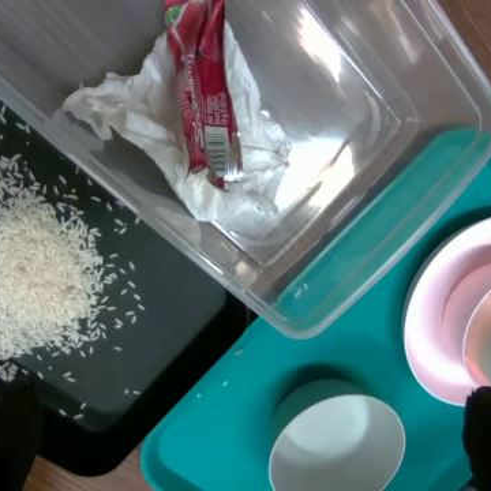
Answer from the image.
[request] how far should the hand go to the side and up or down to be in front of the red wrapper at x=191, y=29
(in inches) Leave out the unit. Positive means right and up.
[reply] [-1.5, +2.9]
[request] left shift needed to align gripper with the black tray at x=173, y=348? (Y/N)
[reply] Y
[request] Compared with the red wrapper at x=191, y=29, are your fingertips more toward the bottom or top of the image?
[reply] bottom
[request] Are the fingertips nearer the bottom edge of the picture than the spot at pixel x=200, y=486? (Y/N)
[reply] N
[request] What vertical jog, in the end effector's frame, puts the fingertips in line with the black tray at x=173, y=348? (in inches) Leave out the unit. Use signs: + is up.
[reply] -6.3
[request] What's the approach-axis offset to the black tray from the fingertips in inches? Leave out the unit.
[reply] 8.5
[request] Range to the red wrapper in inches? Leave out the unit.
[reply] 10.5
